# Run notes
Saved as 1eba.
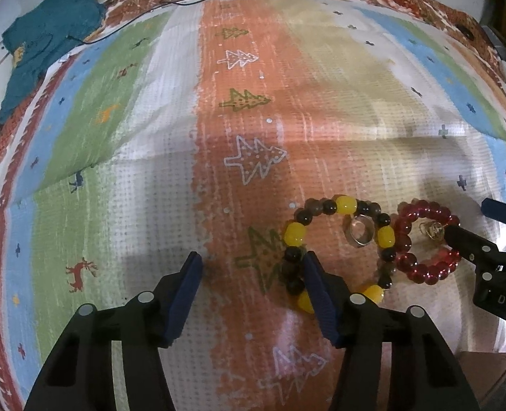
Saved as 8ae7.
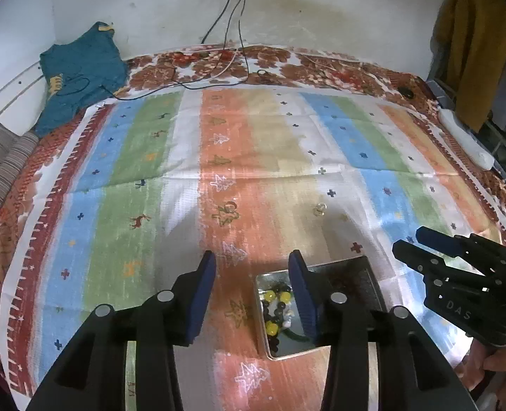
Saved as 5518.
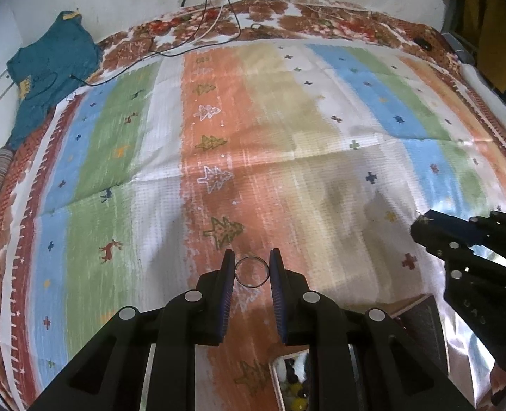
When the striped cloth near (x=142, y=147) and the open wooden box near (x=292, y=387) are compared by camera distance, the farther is the striped cloth.
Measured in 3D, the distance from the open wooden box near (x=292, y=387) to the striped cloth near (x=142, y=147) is 344 millimeters.
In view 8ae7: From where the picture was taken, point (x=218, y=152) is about 419 millimeters away.
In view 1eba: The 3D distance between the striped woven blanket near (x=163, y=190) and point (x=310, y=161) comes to 99 millimeters.
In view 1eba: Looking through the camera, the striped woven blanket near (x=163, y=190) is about 132 millimeters away.
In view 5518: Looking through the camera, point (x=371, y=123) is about 294 millimeters away.
